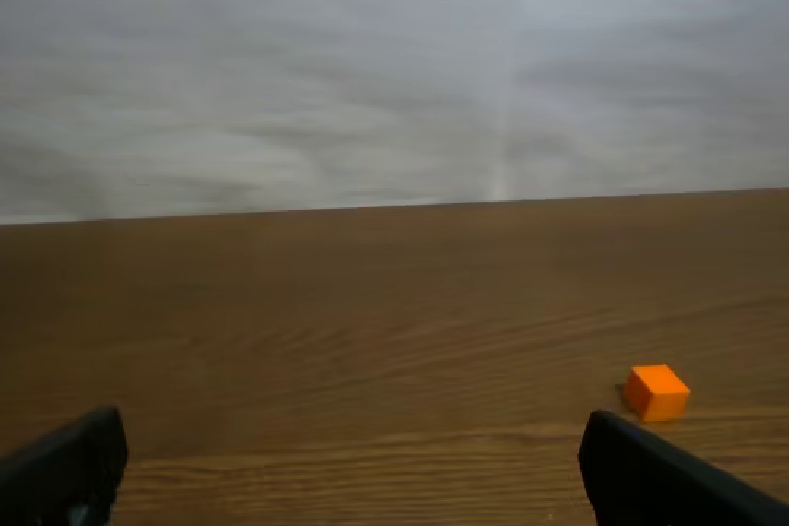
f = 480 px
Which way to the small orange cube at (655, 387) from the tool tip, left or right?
right
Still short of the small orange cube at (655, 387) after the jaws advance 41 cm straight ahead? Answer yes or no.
no
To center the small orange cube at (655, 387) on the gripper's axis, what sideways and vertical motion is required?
right 19.3 cm and down 13.9 cm
